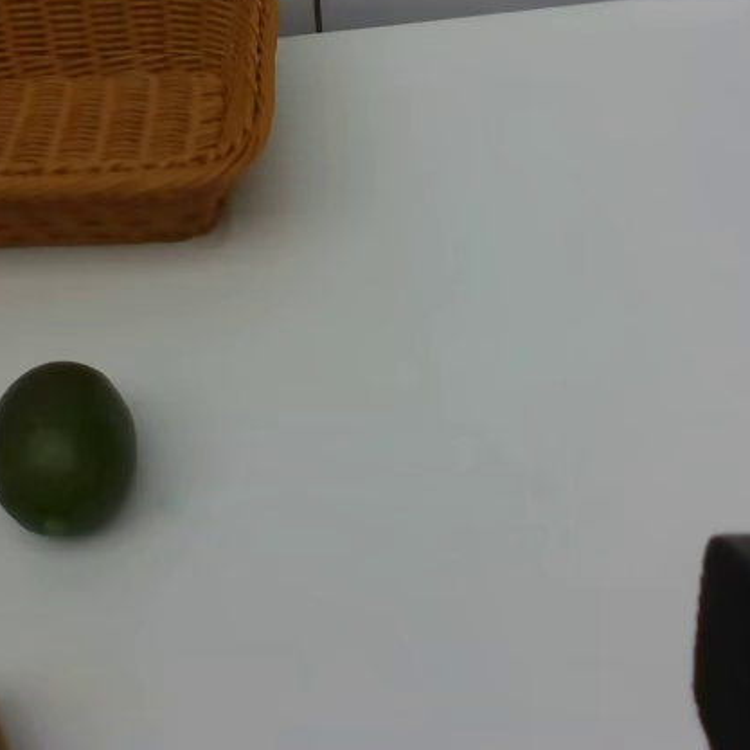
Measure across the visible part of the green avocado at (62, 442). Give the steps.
Actual size ≈ 7.1 cm
Endpoints: (62, 362), (62, 536)
Size in the image = 536 - 362 = 174 px
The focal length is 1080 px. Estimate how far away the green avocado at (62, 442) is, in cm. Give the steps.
Depth = focal length × actual size / size in the image = 1080 × 7.1 / 174 = 44.1 cm
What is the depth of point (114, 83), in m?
0.65
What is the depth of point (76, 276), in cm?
54.2
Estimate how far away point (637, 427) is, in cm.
44.7
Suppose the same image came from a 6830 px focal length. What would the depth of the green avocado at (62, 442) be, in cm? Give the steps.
Depth = focal length × actual size / size in the image = 6830 × 7.1 / 174 = 278.7 cm
